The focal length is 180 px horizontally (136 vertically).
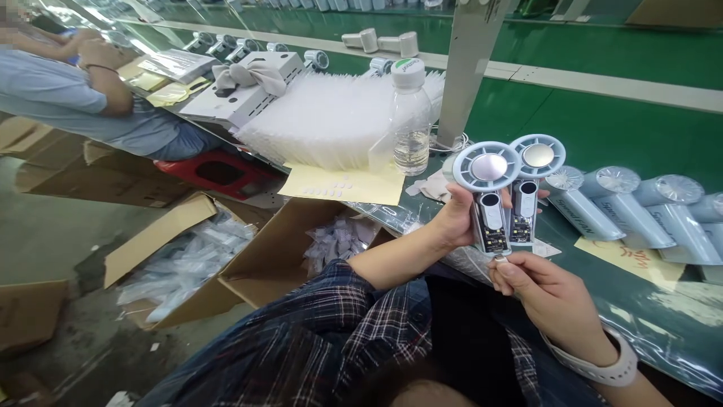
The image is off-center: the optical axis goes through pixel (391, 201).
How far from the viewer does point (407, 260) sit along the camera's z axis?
245mm

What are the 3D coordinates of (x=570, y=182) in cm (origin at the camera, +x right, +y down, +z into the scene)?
(27.1, -3.8, 26.7)

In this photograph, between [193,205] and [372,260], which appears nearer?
[372,260]

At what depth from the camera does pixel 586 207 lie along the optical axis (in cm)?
25.9

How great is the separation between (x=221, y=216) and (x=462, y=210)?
1.237 m

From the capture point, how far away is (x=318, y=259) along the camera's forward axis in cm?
99.4

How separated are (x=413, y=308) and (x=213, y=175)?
5.379 ft

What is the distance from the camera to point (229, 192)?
1407mm

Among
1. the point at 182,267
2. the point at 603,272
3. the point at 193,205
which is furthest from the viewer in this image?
the point at 193,205

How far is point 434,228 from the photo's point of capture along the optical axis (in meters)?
0.222

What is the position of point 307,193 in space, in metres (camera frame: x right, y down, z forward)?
(-0.186, -0.024, 0.384)

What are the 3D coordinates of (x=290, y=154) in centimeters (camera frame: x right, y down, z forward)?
(-21.9, -13.4, 37.6)

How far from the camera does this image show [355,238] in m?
1.047

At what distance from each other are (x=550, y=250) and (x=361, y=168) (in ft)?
1.262

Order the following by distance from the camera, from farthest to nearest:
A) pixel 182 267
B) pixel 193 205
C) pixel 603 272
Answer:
1. pixel 193 205
2. pixel 182 267
3. pixel 603 272

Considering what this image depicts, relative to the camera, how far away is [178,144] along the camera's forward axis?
88.8cm

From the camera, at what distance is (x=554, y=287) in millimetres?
166

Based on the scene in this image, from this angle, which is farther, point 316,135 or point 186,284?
point 186,284

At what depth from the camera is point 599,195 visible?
0.849ft

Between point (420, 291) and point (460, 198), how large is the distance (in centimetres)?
15.5

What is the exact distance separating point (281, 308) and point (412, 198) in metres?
0.267

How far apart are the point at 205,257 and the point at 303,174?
37.93 inches
